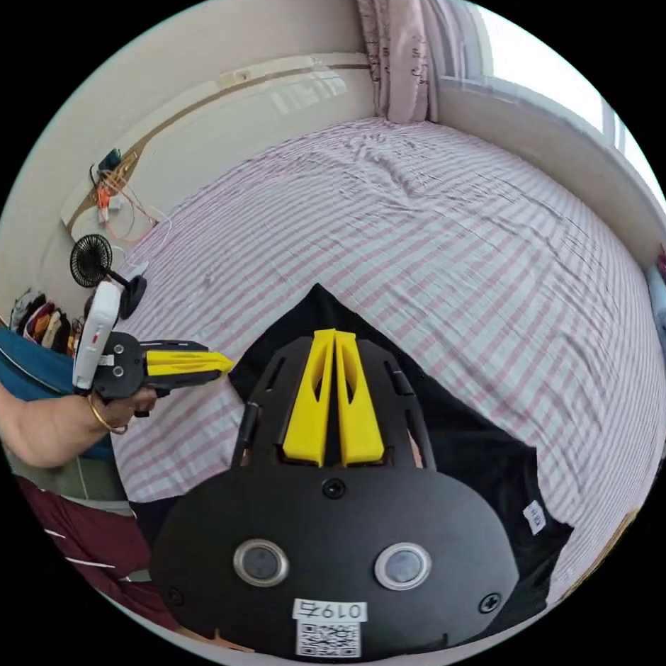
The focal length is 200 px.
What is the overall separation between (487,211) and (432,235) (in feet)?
0.775

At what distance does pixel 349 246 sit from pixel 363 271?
3.17 inches

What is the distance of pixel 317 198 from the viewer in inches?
20.79

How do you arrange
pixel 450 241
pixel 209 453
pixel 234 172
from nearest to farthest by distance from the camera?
pixel 209 453
pixel 450 241
pixel 234 172

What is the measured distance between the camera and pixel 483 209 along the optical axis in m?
0.396

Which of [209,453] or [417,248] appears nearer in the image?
[209,453]

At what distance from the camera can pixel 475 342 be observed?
28.3cm

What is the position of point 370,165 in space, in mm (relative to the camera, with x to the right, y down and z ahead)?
(135, -606, 559)

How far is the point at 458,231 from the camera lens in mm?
382

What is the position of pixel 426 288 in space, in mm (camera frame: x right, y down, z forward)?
(174, -83, 341)

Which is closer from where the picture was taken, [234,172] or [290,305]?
[290,305]

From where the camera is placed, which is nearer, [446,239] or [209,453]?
[209,453]

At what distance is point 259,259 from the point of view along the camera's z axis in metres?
0.457

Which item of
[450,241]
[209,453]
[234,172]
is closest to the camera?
[209,453]

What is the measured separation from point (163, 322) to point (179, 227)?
53.9 centimetres

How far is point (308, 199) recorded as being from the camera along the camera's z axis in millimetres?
534

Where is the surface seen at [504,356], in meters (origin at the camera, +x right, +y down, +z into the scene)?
(0.292, 0.039, 0.261)

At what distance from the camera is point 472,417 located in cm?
24.1

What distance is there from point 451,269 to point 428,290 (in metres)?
0.081

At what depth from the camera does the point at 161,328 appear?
0.443 meters

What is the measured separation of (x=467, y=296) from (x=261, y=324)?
1.318ft

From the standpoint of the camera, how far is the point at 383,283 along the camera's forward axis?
1.186 feet

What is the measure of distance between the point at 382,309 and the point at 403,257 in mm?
135
